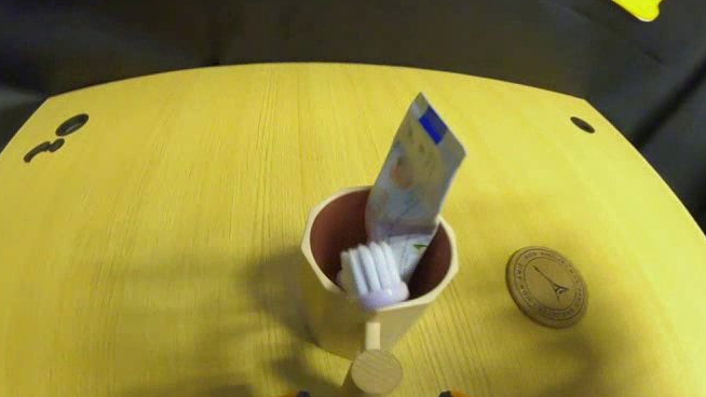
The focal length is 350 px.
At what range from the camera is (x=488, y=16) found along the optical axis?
0.430 metres

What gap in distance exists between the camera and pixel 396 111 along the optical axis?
0.442 meters

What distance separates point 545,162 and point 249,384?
458 millimetres

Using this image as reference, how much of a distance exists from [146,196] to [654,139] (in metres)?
1.014

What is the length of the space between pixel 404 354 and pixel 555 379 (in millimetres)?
133

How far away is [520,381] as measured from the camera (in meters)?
0.204

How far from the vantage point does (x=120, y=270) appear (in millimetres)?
225

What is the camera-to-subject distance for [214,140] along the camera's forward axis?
34.8cm

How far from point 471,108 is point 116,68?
552mm

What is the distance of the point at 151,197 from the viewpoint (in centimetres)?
28.1

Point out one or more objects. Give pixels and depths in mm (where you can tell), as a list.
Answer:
- round brown coaster (546, 286): 273 mm
- toothpaste tube (413, 174)
- yellow wooden table (124, 282): 218 mm
- beige cup (361, 316): 142 mm

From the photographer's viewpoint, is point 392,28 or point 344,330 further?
point 392,28

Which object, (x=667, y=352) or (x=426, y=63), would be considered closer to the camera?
(x=667, y=352)

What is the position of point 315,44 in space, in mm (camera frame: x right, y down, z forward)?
(-59, -263, 471)

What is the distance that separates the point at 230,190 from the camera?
30.1 cm

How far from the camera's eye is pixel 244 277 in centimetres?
24.0

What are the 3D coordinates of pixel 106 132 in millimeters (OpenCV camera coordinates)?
(-303, -105, 341)

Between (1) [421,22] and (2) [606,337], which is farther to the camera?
(1) [421,22]
